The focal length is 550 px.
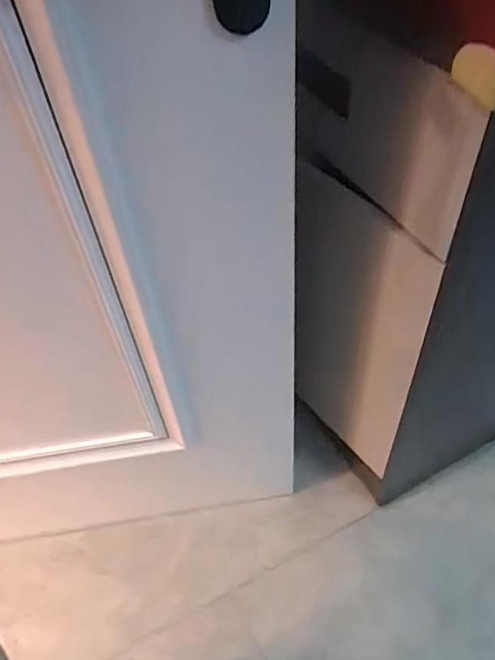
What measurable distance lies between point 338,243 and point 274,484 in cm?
53.3

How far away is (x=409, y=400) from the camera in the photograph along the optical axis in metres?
1.02

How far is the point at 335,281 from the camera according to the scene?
0.92m

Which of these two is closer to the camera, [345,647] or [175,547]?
[345,647]

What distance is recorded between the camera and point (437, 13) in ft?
1.41

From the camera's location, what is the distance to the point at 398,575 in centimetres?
102.5

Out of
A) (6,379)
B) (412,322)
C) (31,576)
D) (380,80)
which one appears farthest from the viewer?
(31,576)

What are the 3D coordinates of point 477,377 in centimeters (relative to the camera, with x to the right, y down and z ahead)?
(41.2, 8.5, 97.0)

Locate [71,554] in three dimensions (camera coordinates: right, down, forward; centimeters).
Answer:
(-34.4, 44.0, 107.3)

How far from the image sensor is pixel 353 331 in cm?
99.0

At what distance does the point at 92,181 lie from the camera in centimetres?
53.7

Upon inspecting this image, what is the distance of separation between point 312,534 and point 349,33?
89.3 cm

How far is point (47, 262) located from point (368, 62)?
0.39 meters

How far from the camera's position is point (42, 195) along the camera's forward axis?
1.766 feet

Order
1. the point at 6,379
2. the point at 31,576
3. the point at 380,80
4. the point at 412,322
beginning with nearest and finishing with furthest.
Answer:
1. the point at 380,80
2. the point at 6,379
3. the point at 412,322
4. the point at 31,576

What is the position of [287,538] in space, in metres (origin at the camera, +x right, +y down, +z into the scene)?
(0.080, 0.418, 1.082)

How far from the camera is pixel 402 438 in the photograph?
3.511 feet

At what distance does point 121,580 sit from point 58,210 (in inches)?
30.37

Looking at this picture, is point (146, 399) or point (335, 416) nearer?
point (146, 399)

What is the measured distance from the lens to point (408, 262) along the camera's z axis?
79.3 centimetres

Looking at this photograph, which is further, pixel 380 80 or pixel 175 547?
pixel 175 547

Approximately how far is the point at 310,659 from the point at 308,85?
90.0 centimetres

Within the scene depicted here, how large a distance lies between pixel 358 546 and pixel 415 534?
0.12m
